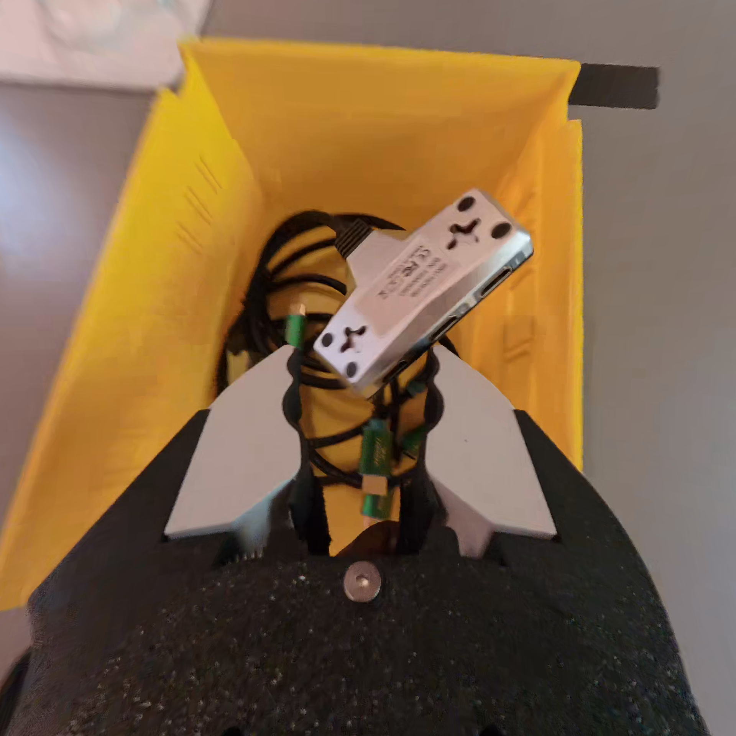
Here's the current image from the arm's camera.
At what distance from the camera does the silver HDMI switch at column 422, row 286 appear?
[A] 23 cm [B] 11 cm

[B] 11 cm

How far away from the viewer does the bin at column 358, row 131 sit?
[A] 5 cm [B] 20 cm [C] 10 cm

[B] 20 cm

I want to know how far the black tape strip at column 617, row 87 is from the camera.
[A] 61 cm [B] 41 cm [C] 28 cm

[C] 28 cm

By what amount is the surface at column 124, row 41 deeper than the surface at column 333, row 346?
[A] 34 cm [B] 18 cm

[B] 18 cm

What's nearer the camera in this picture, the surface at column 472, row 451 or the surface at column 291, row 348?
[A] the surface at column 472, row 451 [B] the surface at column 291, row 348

[A] the surface at column 472, row 451

